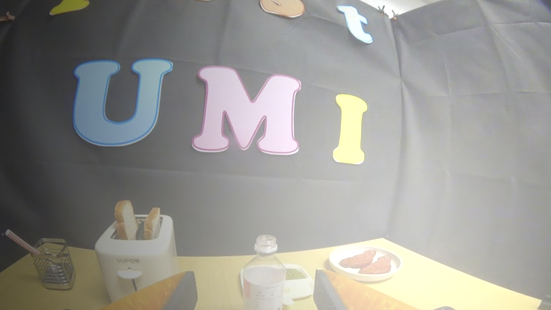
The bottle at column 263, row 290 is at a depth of 0.269m.
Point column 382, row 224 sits 1.001m from the camera.
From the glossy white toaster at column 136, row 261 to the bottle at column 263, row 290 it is 0.183m.
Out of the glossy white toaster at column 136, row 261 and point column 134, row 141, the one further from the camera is point column 134, row 141.
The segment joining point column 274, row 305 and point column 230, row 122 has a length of 0.579m.
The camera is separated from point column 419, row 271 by 0.484m.
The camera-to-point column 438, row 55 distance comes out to 0.946m.
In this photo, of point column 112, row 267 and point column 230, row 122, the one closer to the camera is point column 112, row 267.
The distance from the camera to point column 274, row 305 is 0.275m.
